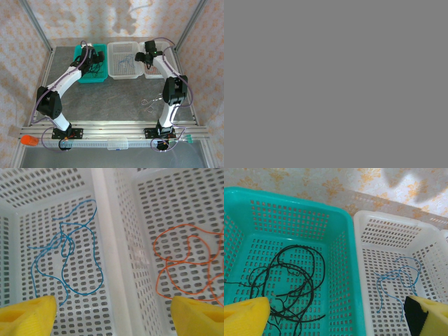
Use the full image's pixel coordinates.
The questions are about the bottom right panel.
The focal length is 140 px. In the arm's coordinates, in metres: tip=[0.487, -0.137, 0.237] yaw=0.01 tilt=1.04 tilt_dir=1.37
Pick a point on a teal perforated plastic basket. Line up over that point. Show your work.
Teal perforated plastic basket: at (275, 195)
Where the gripper would land: (300, 325)
Gap right in the image ≈ -0.089 m
Gap up in the image ≈ 0.226 m
Image right, in the arm's axes = (cos(yaw), sin(yaw)) = (cos(0.01), sin(0.01)) = (1.000, 0.010)
Image up, in the arm's axes = (-sin(yaw), cos(yaw)) = (-0.010, 1.000)
Move = gap right × image right + gap up × image up = -0.089 × (1.000, 0.010) + 0.226 × (-0.010, 1.000) = (-0.091, 0.225) m
Goal = tip + move = (0.487, -0.137) + (-0.091, 0.225) = (0.396, 0.088) m
Distance to move = √((-0.091)² + 0.225²) = 0.243 m
Lined up before moving (within 0.02 m)? 0.243 ≥ 0.02, so no
